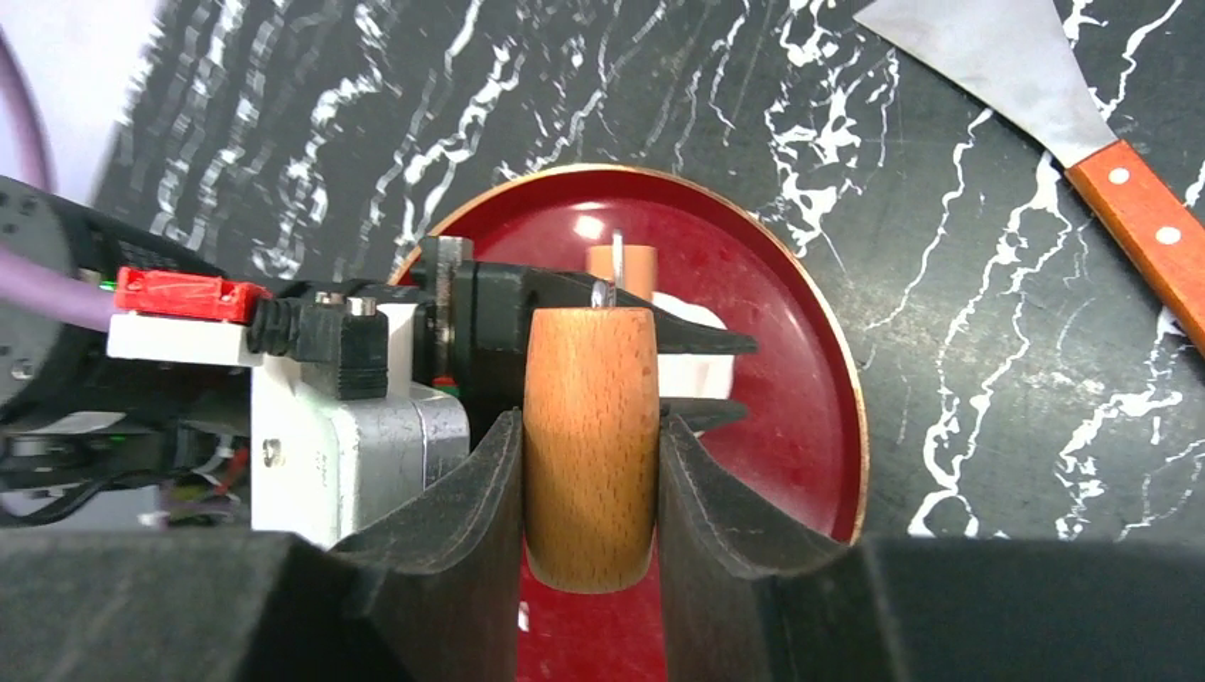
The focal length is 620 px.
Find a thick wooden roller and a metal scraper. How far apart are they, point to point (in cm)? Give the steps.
Thick wooden roller: pixel (591, 412), depth ≈ 12.4 cm
Metal scraper: pixel (989, 43), depth ≈ 29.1 cm
Difference in the image plane ≈ 24.5 cm
Depth difference = 29.1 - 12.4 = 16.7 cm
Distance = √(difference in the image plane² + depth difference²) = √(24.5² + 16.7²) = 29.7 cm
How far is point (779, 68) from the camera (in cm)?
33.0
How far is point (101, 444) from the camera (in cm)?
19.8
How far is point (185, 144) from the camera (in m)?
0.52
